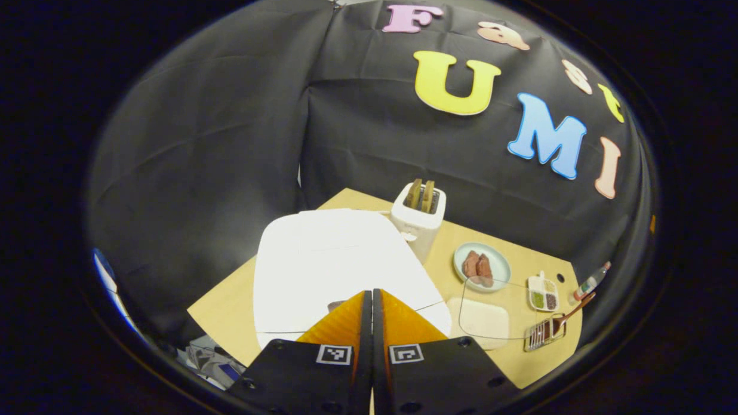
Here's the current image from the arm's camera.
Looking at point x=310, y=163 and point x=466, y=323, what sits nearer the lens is point x=466, y=323.
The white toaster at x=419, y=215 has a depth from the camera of 0.48 m.
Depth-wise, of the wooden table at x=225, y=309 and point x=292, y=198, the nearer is the wooden table at x=225, y=309.
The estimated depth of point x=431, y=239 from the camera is 0.51 m.
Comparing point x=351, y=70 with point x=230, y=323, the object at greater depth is point x=351, y=70.
